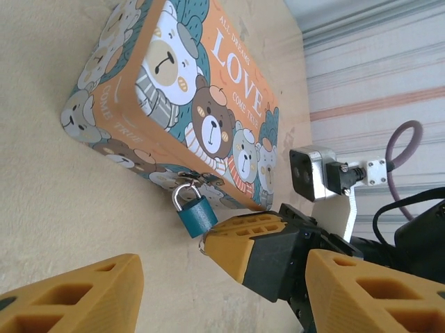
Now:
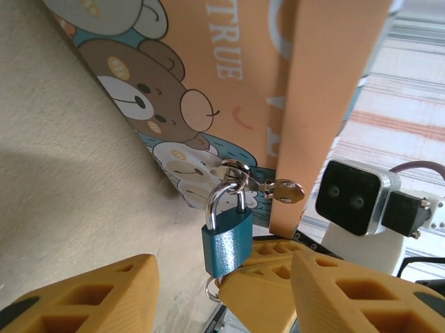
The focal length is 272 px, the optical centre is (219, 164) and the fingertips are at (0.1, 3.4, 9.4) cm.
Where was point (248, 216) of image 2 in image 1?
[204, 200]
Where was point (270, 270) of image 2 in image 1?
[234, 232]
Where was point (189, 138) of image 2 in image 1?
[155, 168]
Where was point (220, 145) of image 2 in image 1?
[168, 166]
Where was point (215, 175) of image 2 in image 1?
[179, 182]
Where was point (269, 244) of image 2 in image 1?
[247, 218]
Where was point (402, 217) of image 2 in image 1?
[336, 181]
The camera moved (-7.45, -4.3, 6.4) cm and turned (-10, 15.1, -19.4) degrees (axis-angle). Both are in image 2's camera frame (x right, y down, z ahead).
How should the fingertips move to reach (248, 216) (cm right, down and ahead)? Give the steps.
Same point in image 1: (204, 200)
Lens distortion: small
Corrected for the turn = (204, 200) rotated by (10, -15.1, 19.4) degrees = (127, 134)
Parallax in x = 127 - 248 = -121 px
Pixels from centre = 127 - 219 = -92 px
Depth = (focal length * move right - pixels from centre * move ahead) / parallax = (272 * (-7.45) - (-92) * 6.4) / (-121) = (-2026.4 - (-588.8)) / (-121) = -1437.6 / (-121) = 11.9 cm
Right of the camera = (x - centre x) * depth / focal length = (248 - 219) * 11.9 / 272 = 1.3 cm
Down from the camera = (y - centre y) * depth / focal length = (216 - 164) * 11.9 / 272 = 2.3 cm
Offset = (right, down, depth) - fingertips = (1.3, 2.3, 11.9) - (0.1, 3.4, 9.4) = (1.2, -1.1, 2.5) cm
Would the fingertips close on that exact spot? no
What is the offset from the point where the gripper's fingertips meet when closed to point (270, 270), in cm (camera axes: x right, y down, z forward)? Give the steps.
Same point in image 1: (234, 232)
Lens distortion: small
Corrected for the turn = (234, 232) rotated by (10, -15.1, 19.4) degrees = (147, 174)
Parallax in x = 147 - 270 = -123 px
Pixels from centre = 147 - 219 = -72 px
Depth = (focal length * move right - pixels from centre * move ahead) / parallax = (272 * (-7.45) - (-72) * 6.4) / (-123) = (-2026.4 - (-460.8)) / (-123) = -1565.6 / (-123) = 12.7 cm
Right of the camera = (x - centre x) * depth / focal length = (270 - 219) * 12.7 / 272 = 2.4 cm
Down from the camera = (y - centre y) * depth / focal length = (270 - 164) * 12.7 / 272 = 4.9 cm
Offset = (right, down, depth) - fingertips = (2.4, 4.9, 12.7) - (0.1, 3.4, 9.4) = (2.3, 1.5, 3.3) cm
Would the fingertips close on that exact spot? no
